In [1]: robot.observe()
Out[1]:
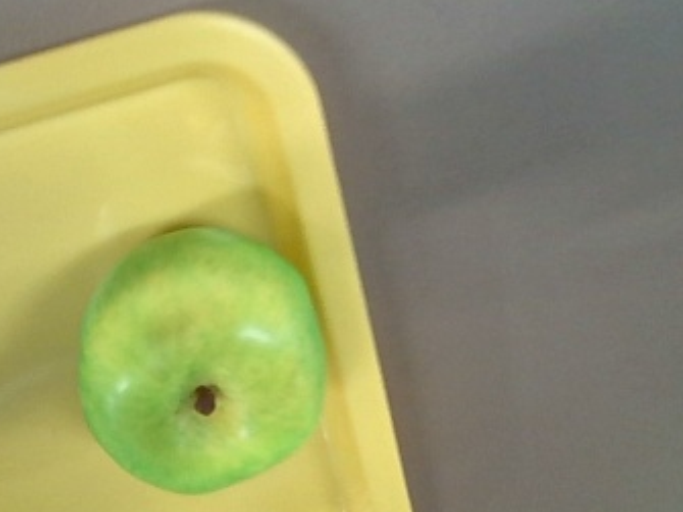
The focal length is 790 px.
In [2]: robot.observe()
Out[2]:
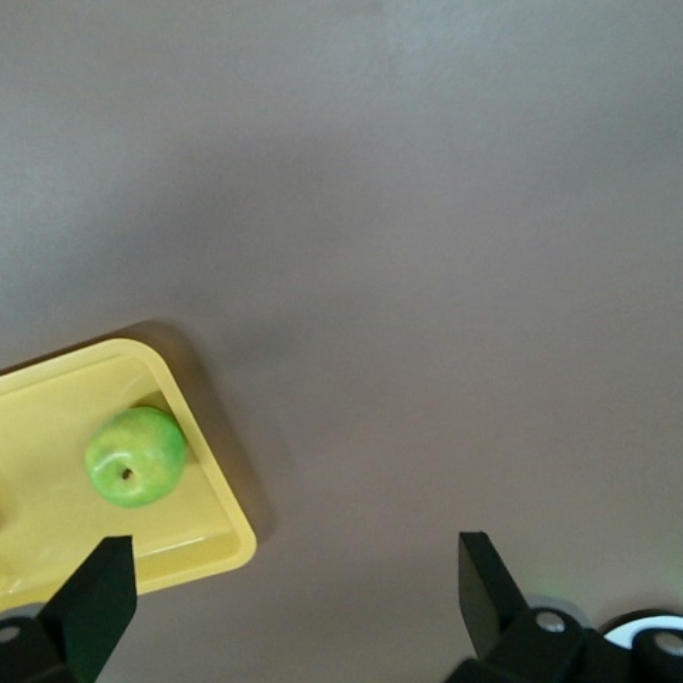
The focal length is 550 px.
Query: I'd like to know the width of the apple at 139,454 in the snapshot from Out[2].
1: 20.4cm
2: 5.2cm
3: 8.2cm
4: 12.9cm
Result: 3
